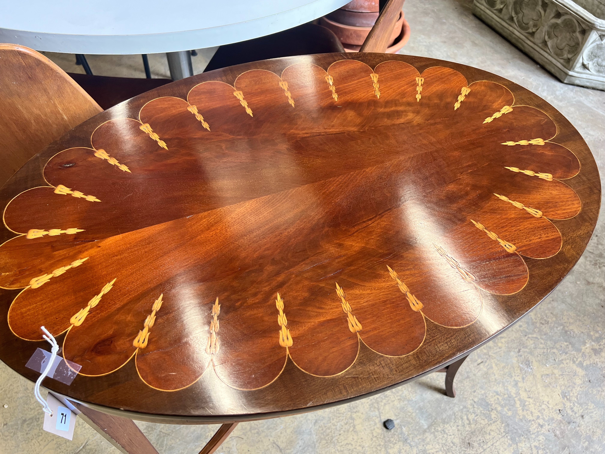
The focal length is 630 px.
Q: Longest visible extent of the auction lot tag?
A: About 58 millimeters.
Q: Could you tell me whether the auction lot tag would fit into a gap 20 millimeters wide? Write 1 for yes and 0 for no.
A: 0
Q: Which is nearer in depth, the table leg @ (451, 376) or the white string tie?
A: The white string tie.
